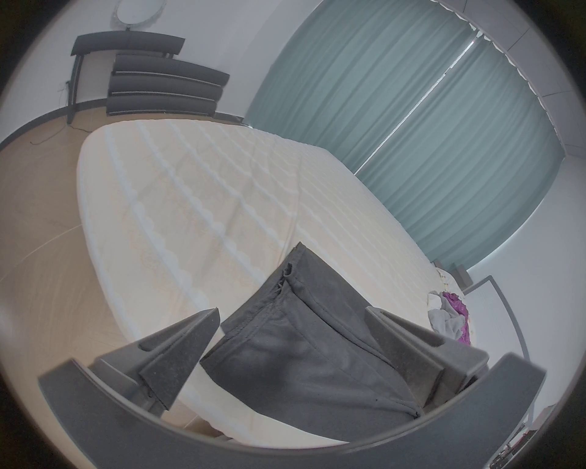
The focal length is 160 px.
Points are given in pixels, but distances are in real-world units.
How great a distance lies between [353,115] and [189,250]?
1779mm

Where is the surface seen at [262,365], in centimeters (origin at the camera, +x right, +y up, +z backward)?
(-3.1, -13.5, -13.3)

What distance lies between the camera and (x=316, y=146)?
1577 mm

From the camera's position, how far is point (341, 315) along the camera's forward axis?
229 mm

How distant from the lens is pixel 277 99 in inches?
61.45

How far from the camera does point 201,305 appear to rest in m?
0.143

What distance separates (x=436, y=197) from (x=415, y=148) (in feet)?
1.668

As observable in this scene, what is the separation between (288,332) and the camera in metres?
0.169

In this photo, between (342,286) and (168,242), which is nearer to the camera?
(168,242)

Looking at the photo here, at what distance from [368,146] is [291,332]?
167.9cm

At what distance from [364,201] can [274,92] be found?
1834 millimetres

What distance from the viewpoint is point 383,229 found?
0.695 metres

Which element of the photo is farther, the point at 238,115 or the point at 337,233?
the point at 238,115

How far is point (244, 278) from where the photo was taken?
0.630 feet

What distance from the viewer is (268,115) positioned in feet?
5.607

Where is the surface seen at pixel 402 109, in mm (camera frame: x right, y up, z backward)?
(1006, 1143, -1027)

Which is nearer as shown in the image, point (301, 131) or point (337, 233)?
point (337, 233)

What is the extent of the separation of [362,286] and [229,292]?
0.275 metres

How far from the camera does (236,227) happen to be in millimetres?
231

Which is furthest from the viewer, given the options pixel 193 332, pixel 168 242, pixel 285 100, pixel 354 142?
pixel 285 100

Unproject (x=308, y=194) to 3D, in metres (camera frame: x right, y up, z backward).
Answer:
(0.045, 0.115, -0.443)

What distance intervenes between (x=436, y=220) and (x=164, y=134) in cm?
200.2

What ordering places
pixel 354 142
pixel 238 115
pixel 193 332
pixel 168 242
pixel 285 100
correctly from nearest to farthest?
pixel 193 332, pixel 168 242, pixel 354 142, pixel 285 100, pixel 238 115
